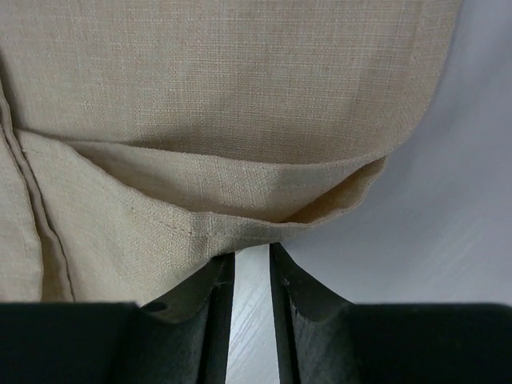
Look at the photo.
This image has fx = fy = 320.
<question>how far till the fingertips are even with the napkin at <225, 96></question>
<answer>3.6 cm</answer>
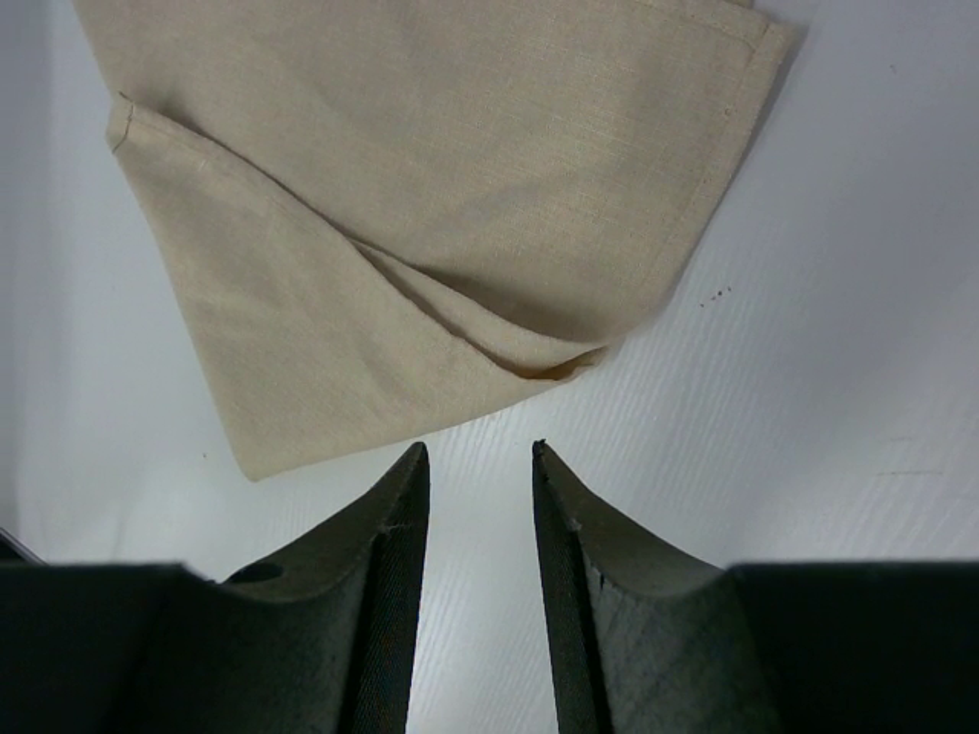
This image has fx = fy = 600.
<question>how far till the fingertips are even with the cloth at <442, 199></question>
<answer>16.4 cm</answer>
